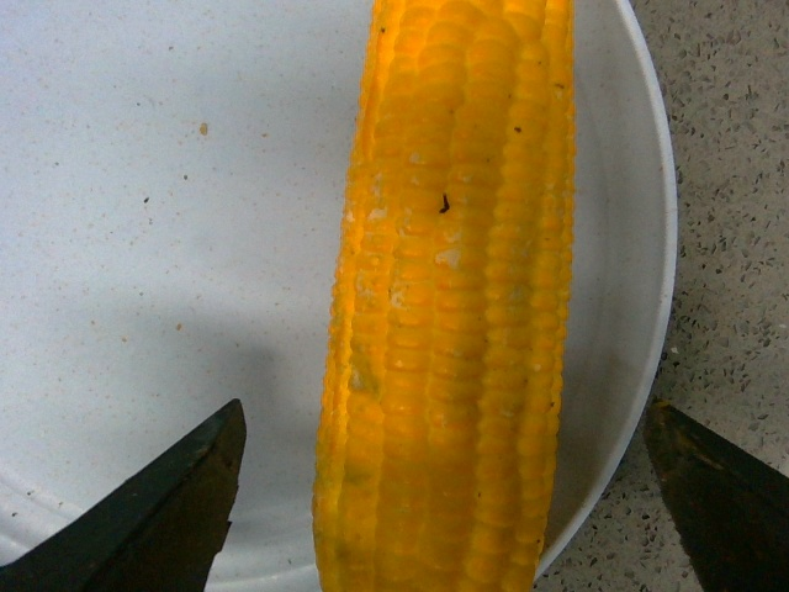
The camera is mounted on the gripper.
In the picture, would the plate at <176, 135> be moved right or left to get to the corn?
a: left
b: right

b

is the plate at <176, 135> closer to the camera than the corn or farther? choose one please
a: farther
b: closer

a

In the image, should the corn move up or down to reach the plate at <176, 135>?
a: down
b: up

b

